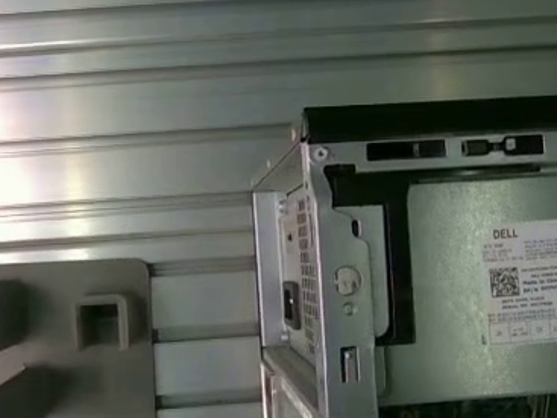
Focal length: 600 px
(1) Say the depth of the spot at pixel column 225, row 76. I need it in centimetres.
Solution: Estimated at 37.3 cm.
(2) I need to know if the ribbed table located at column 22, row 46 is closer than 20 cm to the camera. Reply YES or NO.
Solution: NO
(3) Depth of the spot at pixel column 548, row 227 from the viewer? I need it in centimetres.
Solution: I'd say 22.3 cm.
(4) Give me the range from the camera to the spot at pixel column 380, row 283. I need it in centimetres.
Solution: The spot at pixel column 380, row 283 sits about 20.0 cm away.
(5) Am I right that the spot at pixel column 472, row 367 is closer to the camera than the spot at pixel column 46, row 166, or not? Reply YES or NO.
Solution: YES
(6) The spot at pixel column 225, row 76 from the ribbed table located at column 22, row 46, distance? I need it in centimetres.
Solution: approx 12.7 cm
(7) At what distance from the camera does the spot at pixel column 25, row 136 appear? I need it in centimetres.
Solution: About 35.2 cm from the camera.
